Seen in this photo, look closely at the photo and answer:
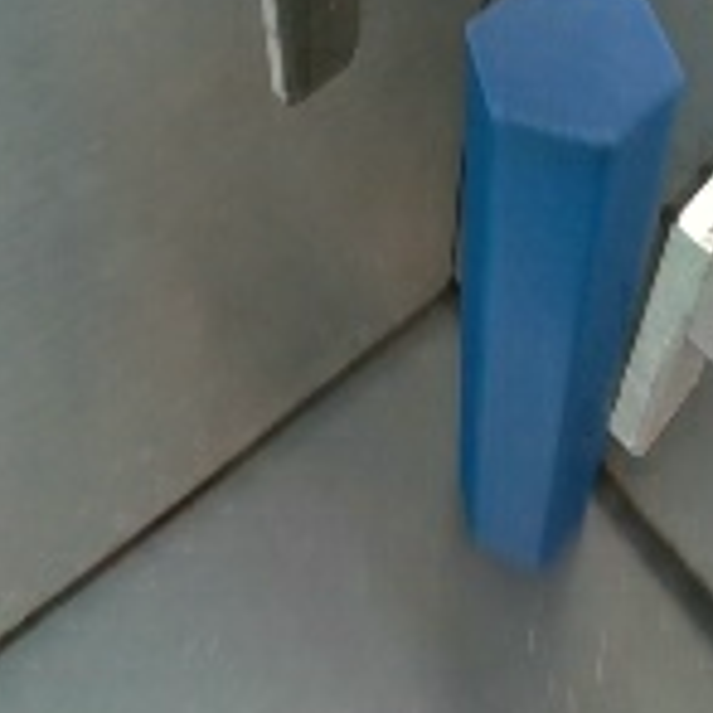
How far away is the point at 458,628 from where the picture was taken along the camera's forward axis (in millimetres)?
267

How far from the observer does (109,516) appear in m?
0.285

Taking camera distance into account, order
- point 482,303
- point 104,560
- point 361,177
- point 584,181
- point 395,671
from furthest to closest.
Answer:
point 361,177 → point 104,560 → point 395,671 → point 482,303 → point 584,181

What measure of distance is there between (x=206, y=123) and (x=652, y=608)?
0.691 ft

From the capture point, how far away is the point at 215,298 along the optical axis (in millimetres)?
295

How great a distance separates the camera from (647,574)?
0.879 ft

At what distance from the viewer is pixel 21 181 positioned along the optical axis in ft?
0.882

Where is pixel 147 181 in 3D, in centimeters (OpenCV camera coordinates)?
(-7.6, -4.8, 28.4)

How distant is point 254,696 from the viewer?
10.35 inches

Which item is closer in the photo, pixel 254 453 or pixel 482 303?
pixel 482 303

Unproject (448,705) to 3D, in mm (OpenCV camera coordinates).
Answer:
(31, 89, 254)

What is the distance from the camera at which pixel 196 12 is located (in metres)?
0.287

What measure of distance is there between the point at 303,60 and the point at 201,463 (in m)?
0.178

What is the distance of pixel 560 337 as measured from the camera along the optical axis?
0.199m

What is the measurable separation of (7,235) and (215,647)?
12.9 cm

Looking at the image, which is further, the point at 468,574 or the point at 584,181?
the point at 468,574

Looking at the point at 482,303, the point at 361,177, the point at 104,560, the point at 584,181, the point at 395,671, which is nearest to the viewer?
the point at 584,181

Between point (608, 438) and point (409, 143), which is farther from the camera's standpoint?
point (409, 143)

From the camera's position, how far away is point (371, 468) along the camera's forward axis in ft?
0.989

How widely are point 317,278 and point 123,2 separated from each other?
103 millimetres

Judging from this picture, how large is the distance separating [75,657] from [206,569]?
5.0 cm

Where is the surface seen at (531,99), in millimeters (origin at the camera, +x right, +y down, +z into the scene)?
(39, -43, 166)

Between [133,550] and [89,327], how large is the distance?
0.066 metres
